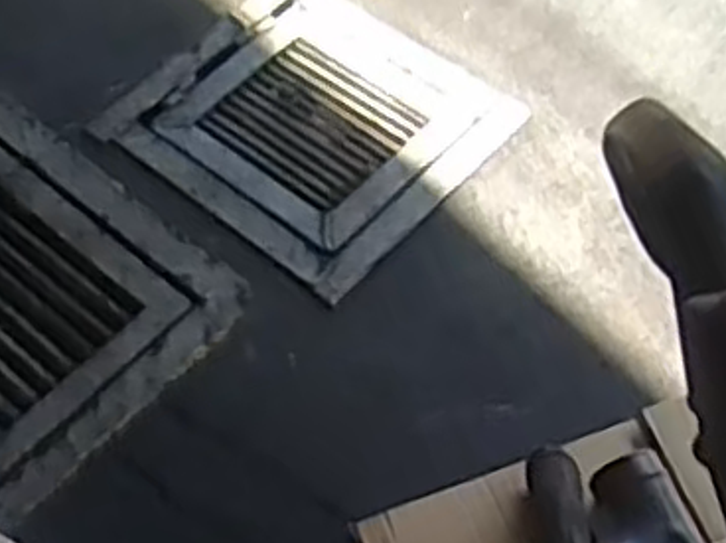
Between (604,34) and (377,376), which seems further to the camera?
(604,34)

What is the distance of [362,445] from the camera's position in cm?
160.8

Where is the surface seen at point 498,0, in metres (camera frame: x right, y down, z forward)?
(0.229, -0.458, 2.066)

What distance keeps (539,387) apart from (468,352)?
11.2cm

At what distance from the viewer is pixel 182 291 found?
173.9 cm

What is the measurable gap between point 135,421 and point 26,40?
0.77m

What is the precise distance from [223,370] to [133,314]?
0.17 m

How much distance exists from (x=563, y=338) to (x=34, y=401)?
0.74 meters

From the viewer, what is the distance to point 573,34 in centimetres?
203.3

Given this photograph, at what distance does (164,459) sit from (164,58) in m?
0.71

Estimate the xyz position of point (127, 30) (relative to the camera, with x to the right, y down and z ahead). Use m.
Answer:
(-0.397, -0.404, 2.030)

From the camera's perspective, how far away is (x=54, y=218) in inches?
71.72

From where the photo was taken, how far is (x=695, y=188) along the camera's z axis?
1.959 ft

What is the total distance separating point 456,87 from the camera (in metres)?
1.96

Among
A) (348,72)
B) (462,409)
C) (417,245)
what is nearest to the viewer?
(462,409)

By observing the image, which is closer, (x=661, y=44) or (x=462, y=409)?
(x=462, y=409)

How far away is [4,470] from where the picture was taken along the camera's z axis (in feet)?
5.21

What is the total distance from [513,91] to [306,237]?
0.45 meters

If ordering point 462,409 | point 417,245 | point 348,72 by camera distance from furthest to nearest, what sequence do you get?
point 348,72
point 417,245
point 462,409

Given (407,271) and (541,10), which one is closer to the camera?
(407,271)

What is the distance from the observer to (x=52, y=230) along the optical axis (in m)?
1.81

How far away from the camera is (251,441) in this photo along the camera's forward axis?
162.4 centimetres

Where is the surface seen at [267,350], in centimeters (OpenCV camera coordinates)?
(-13.5, 11.1, 167.9)
